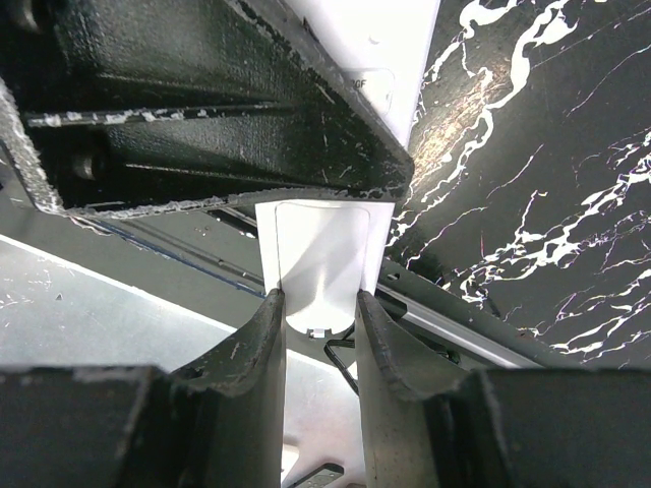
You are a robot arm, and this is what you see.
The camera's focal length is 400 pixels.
Input: Which of these two is further from the camera: the point at 546,266, the point at 478,105?
Output: point at 546,266
Input: what depth is the point at 189,28 at
I need it in cm. Roughly is fine. Leave out the unit.
Output: 7
Input: Which is farther out, the point at 498,128 or the point at 201,189?
Output: point at 498,128
Input: Distance of the point at 420,100 from the lens in cm? Roughly is fine. Leave out the unit.
Output: 26
Input: is the camera less than 60 centimetres away from the point at 469,48
True or false?
Output: True
Input: From the point at 201,189, how far is the point at 420,100 in cm? Roughly is fine. Leave out the unit.
Output: 21
